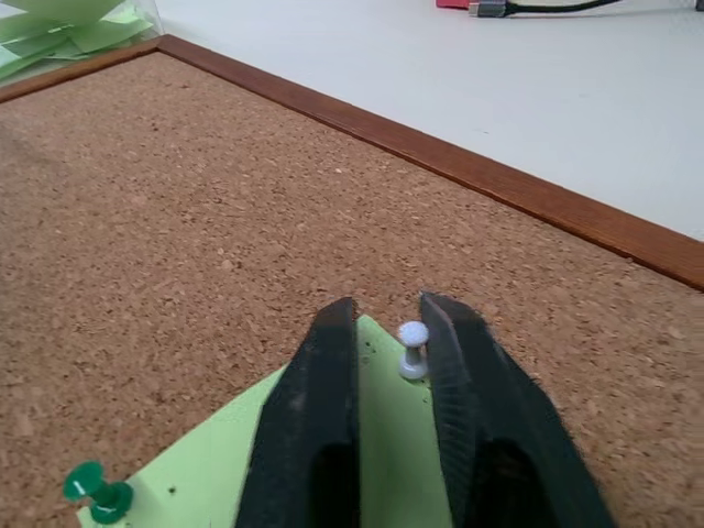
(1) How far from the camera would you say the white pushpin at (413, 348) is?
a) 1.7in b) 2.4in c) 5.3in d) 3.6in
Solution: d
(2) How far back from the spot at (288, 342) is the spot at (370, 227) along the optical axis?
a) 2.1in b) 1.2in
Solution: b
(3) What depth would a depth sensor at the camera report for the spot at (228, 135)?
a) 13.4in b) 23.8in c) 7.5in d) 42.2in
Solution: c
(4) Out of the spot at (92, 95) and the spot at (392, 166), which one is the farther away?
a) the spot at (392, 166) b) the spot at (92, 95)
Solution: b
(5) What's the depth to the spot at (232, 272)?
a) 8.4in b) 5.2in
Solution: b
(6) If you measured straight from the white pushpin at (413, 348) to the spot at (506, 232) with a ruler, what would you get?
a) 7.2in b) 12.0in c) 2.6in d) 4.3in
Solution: c
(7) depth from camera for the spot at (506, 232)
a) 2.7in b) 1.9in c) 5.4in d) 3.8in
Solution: c
